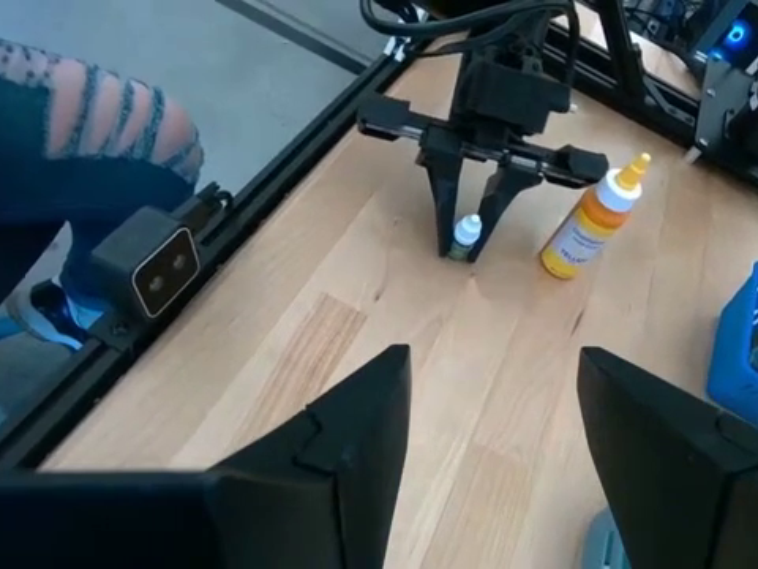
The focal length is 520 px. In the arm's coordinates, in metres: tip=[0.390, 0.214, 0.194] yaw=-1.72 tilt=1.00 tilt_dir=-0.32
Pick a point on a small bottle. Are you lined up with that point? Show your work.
Small bottle: pixel (600, 214)
Going straight down, the gripper lands at: (370, 532)
Gap right in the image ≈ 0.128 m
Gap up in the image ≈ 0.191 m
Image right, in the arm's axes = (cos(yaw), sin(yaw)) = (cos(-1.72), sin(-1.72)) = (-0.149, -0.989)
Image up, in the arm's axes = (-sin(yaw), cos(yaw)) = (0.989, -0.149)
Move = gap right × image right + gap up × image up = 0.128 × (-0.149, -0.989) + 0.191 × (0.989, -0.149) = (0.170, -0.155) m
Goal = tip + move = (0.390, 0.214) + (0.170, -0.155) = (0.560, 0.059) m
Distance to move = √(0.170² + (-0.155)²) = 0.230 m
Lined up (within 0.02 m)? 0.230 ≥ 0.02, so no
